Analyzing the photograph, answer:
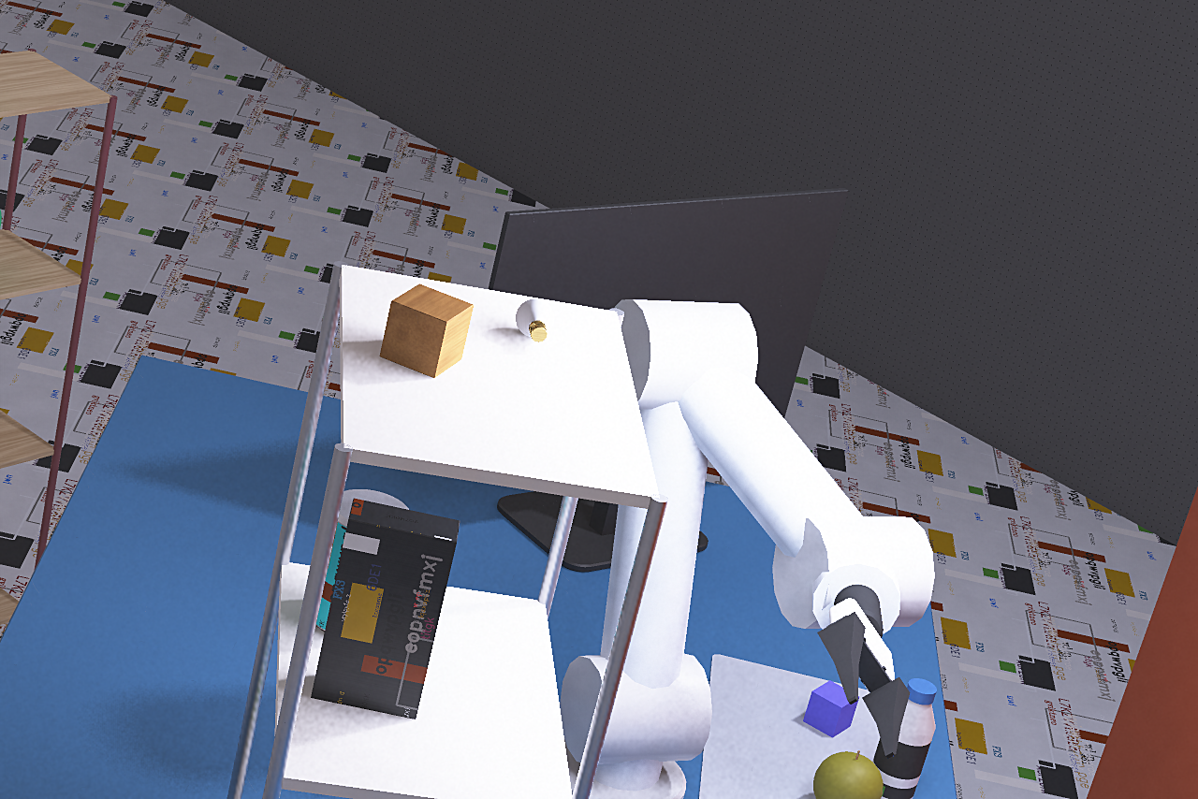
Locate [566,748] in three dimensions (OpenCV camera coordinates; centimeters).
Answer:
(-3.2, 34.9, 274.1)

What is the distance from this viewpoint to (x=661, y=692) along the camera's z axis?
8.726ft

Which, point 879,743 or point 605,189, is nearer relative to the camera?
point 879,743

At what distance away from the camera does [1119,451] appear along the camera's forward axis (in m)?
5.372

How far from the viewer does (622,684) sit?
8.686 ft

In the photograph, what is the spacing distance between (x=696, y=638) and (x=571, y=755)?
1.248 feet

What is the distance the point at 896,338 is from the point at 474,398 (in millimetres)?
3620

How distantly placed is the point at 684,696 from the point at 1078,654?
229.3 cm

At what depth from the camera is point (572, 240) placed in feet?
9.860

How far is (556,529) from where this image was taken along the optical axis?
2.417 m

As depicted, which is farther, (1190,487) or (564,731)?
(1190,487)

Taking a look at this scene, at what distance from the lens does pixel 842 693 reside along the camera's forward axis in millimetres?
2953

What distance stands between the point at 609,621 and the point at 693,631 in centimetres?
43.6

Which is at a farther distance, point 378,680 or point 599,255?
point 599,255

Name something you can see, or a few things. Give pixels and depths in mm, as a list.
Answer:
- bottle (910, 744): 2798 mm
- box (385, 608): 2184 mm

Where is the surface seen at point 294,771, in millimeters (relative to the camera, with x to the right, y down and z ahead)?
(-236, 288, 2121)

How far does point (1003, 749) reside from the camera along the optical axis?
4466 mm

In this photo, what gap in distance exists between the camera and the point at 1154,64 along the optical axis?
516.4cm
